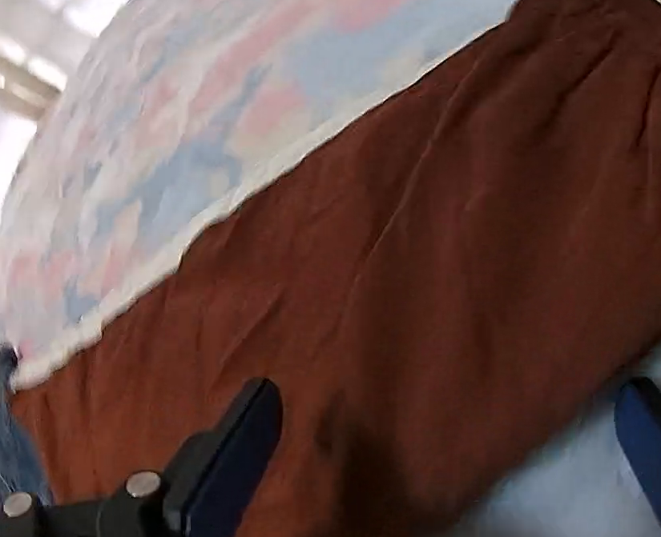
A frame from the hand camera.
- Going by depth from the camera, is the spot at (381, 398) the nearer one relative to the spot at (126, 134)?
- Yep.
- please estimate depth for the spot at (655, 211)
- 9cm.
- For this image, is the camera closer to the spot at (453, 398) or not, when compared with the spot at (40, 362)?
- Yep.
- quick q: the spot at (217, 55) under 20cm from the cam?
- Nope.
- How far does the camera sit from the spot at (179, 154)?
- 34cm.
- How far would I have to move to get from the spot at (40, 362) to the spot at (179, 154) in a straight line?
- 30cm.
